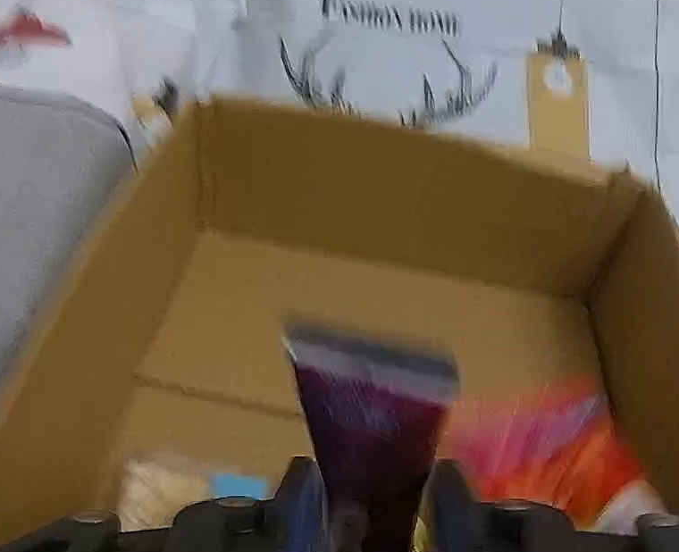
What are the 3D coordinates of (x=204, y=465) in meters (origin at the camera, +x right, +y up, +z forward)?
(-0.066, -0.091, 0.308)

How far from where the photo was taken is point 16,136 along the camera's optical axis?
0.291m

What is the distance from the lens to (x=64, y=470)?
25.5cm

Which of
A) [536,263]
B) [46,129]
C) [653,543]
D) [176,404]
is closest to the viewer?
[653,543]

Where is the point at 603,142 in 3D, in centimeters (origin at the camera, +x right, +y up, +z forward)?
(23.1, 12.0, 54.4)

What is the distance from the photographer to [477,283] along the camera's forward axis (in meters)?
0.429

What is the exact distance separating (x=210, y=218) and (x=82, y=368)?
0.177 meters

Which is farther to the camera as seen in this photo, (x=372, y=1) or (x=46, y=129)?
(x=372, y=1)

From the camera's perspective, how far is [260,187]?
40.9 centimetres

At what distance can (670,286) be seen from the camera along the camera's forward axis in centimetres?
31.6

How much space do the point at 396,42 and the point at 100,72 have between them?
27.4 cm

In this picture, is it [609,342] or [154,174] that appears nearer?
[154,174]

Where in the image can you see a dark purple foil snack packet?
[371,422]

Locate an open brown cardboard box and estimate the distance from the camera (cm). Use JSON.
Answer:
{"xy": [56, 359], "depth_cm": 24.4}

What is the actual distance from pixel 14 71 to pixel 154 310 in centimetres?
15.7

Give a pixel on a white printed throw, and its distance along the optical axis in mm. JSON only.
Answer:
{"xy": [664, 73], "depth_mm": 545}

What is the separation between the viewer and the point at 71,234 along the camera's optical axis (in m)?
0.282

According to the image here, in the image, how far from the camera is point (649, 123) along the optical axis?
54.6cm

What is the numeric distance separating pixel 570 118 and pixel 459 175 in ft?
0.719

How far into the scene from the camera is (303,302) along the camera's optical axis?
399mm
